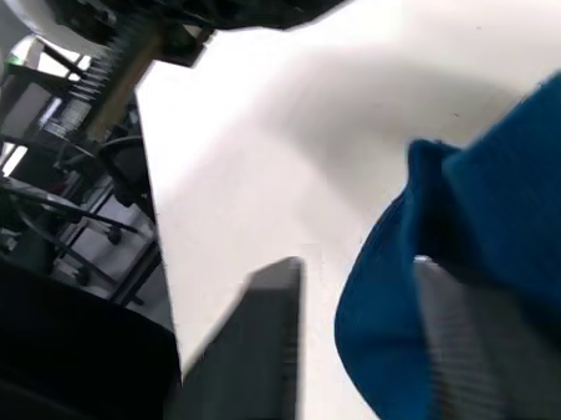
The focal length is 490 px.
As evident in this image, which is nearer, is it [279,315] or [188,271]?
[279,315]

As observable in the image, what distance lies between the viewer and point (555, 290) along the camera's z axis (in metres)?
0.075

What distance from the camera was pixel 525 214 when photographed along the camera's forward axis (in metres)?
0.083

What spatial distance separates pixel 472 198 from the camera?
0.290 feet

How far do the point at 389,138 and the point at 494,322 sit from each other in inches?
5.96

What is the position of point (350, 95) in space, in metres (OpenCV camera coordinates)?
(0.035, -0.058, 0.248)

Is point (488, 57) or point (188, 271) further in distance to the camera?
point (188, 271)

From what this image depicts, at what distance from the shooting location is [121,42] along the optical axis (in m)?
0.156

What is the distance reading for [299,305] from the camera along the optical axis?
3.08 inches

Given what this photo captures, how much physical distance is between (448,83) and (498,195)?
129mm

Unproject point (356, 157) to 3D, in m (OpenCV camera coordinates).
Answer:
(0.034, -0.024, 0.220)

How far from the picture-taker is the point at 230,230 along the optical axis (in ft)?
0.877

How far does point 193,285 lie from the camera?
268mm

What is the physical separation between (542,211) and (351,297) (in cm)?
5.8

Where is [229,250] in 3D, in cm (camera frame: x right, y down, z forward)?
(-2.6, 2.1, 25.9)

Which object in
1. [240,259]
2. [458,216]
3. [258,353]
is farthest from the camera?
[240,259]

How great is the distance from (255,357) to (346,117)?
0.622 ft

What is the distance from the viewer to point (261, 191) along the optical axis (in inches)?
10.36

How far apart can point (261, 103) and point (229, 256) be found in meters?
0.108

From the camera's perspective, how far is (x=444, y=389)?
0.236 feet

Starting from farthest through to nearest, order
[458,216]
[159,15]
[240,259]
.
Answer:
[240,259] > [159,15] > [458,216]

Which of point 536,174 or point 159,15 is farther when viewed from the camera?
point 159,15

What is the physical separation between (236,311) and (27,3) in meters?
0.130
